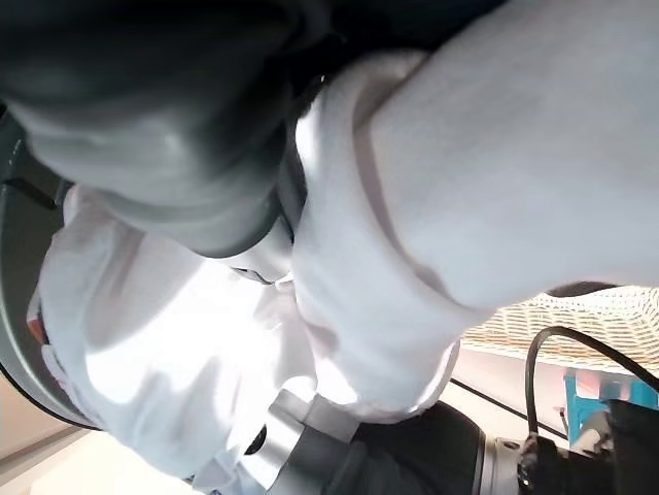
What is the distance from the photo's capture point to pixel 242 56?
0.175ft

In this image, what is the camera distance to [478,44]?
73 millimetres

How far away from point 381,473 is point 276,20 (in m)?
0.152

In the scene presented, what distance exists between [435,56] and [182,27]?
6.1cm

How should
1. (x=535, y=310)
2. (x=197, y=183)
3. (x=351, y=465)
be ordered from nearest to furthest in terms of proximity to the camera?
1. (x=197, y=183)
2. (x=351, y=465)
3. (x=535, y=310)

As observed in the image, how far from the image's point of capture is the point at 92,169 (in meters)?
0.064

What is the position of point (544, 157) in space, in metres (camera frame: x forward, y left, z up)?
(0.071, -0.050, 0.023)

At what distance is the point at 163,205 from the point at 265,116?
0.032 metres

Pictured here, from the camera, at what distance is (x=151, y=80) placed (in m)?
0.049

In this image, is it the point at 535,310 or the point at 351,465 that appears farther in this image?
the point at 535,310

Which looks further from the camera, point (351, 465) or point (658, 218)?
point (351, 465)

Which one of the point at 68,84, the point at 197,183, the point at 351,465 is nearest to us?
the point at 68,84

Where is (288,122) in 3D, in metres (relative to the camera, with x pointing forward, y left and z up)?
(0.082, 0.006, 0.036)

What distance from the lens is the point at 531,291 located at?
0.088 m

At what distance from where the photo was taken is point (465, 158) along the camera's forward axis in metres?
0.078

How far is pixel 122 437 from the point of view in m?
0.125

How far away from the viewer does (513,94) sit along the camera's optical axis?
0.071 meters

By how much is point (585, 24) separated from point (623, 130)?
0.072 feet

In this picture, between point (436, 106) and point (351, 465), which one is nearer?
point (436, 106)

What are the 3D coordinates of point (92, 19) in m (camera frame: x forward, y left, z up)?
(0.042, 0.029, 0.032)

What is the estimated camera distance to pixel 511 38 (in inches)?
2.73

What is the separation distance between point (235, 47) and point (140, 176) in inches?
1.22
